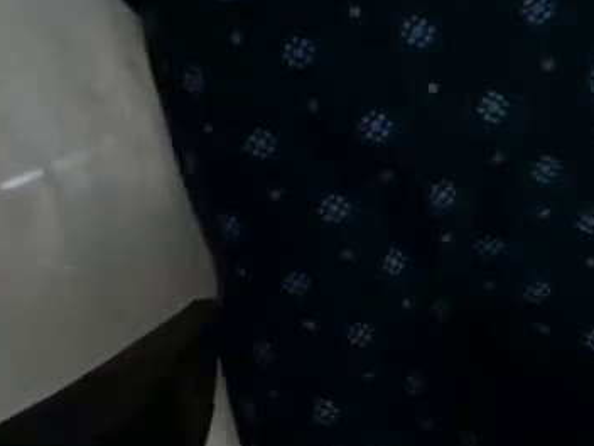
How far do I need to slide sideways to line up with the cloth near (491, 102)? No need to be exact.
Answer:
right: 3 cm
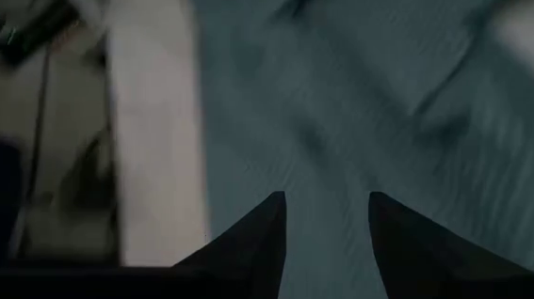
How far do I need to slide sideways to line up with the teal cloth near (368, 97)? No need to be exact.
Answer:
right: 5 cm
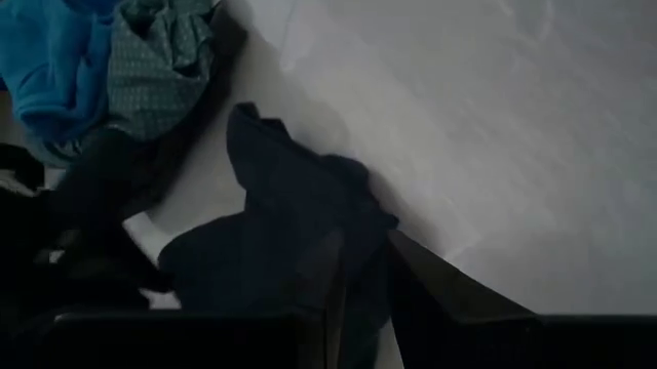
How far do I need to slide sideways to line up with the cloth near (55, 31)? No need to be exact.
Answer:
left: 23 cm
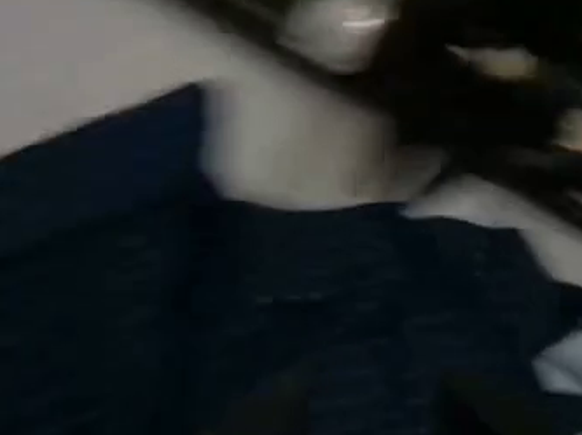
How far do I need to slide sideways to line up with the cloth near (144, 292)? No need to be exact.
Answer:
left: 11 cm
